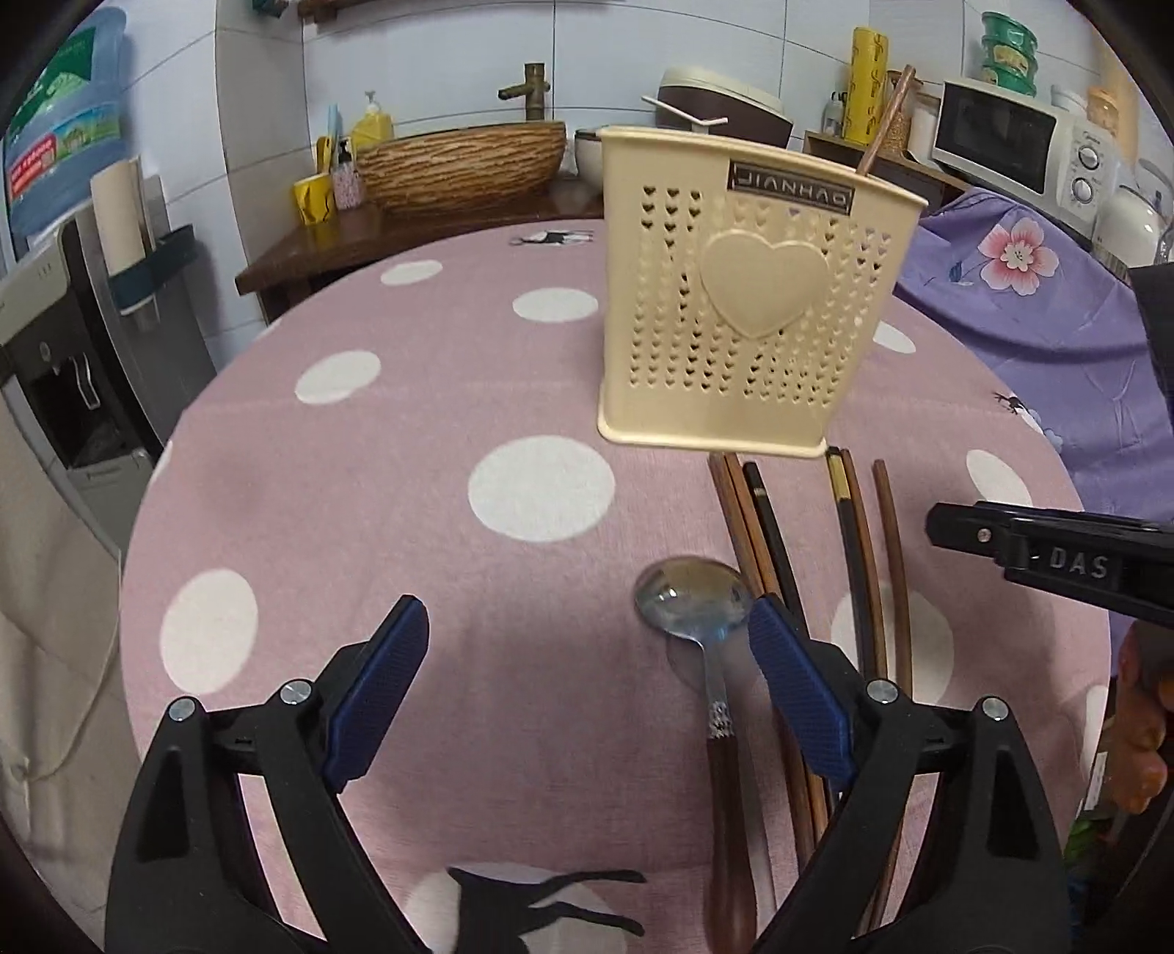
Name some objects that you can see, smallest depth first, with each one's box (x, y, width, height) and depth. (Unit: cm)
- wooden chopstick: [873, 459, 41, 239], 14.1 cm
- wooden chopstick: [840, 448, 48, 230], 14.4 cm
- cream plastic basket: [598, 127, 328, 329], 16.6 cm
- metal spoon: [634, 556, 122, 398], 16.9 cm
- wooden chopstick: [709, 453, 108, 417], 20.6 cm
- brown woven basin: [357, 122, 209, 89], 55.0 cm
- yellow cup: [291, 172, 45, 53], 67.7 cm
- yellow soap bottle: [350, 91, 43, 62], 68.7 cm

